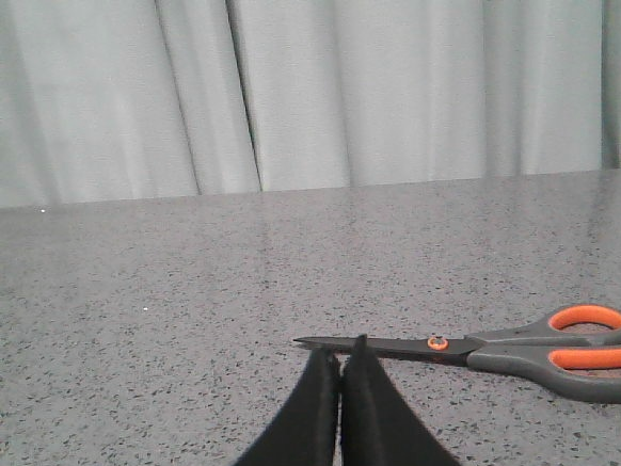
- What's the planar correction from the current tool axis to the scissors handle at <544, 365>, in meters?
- Move 0.101 m right and 0.079 m down.
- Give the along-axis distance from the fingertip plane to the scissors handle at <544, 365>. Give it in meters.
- Roughly 0.121 m ahead of the tips.
